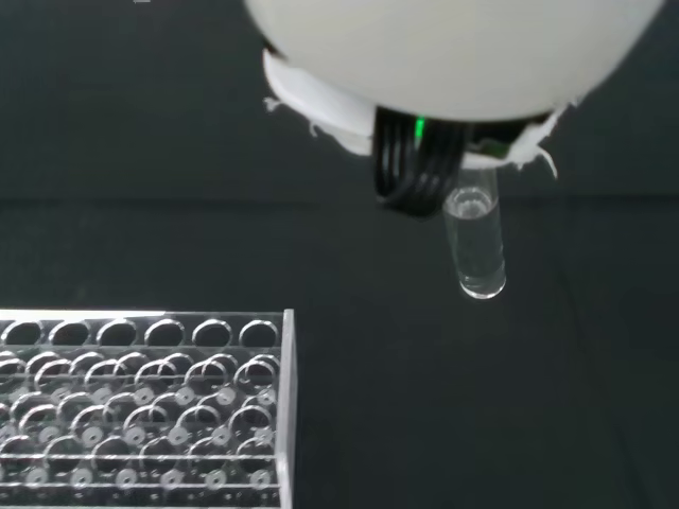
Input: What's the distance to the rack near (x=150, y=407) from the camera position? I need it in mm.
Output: 378
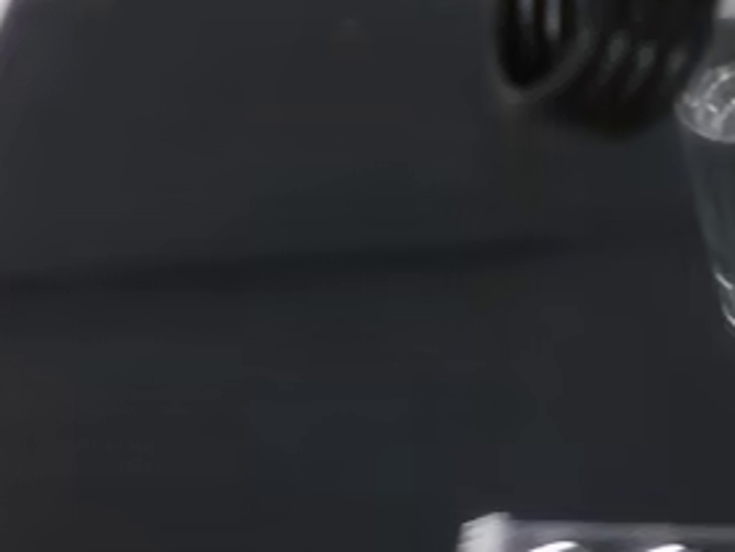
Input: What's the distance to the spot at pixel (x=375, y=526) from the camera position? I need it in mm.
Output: 445
